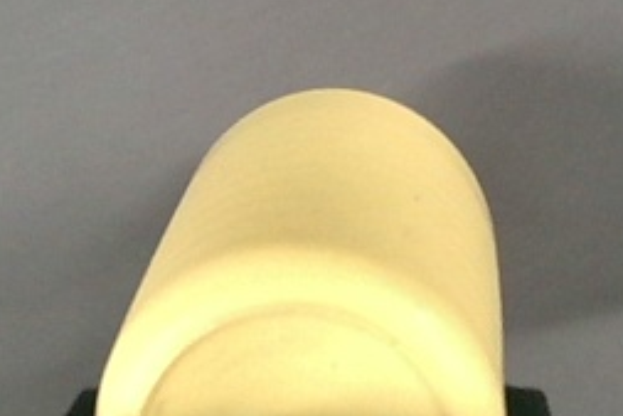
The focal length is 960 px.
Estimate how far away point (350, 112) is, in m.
0.20
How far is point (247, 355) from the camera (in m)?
0.13
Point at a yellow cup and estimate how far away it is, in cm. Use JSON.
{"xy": [301, 404], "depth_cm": 12.8}
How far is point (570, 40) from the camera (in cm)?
26.3
